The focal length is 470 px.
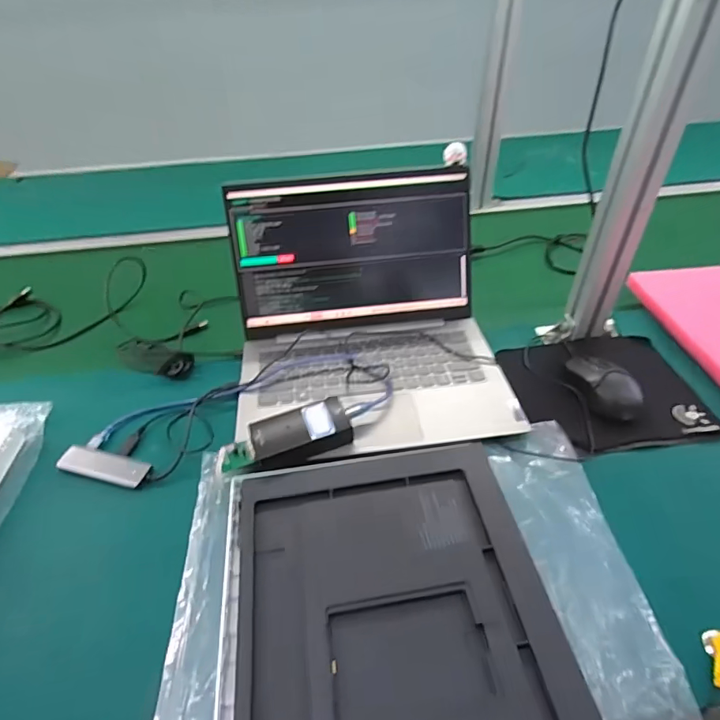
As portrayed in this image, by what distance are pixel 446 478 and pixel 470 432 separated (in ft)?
0.25

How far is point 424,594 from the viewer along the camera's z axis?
385mm

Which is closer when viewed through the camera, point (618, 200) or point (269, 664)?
point (269, 664)

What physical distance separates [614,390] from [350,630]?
39.8 centimetres

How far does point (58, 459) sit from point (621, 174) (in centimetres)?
69.0

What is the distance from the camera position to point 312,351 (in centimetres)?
62.1

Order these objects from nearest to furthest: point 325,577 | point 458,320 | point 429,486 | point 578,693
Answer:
1. point 578,693
2. point 325,577
3. point 429,486
4. point 458,320

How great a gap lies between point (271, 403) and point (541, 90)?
733mm

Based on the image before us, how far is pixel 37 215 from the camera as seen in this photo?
48.41 inches

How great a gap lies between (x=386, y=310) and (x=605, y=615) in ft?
1.44

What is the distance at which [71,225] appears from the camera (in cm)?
128.2

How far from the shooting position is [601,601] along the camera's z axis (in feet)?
1.31

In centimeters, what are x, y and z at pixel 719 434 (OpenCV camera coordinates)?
(40.7, 8.4, 53.4)

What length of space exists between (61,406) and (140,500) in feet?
0.60

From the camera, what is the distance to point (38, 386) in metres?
0.70

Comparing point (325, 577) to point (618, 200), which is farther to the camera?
point (618, 200)

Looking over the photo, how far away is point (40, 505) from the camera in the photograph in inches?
18.96

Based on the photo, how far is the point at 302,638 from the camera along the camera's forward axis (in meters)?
0.36

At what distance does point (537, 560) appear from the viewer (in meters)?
0.43

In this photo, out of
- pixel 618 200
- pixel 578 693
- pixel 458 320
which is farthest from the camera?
pixel 458 320

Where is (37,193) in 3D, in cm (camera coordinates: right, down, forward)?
(-83.5, -43.0, 122.3)

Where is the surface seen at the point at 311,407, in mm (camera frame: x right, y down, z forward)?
(-53, 52, 515)

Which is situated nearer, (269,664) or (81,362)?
(269,664)
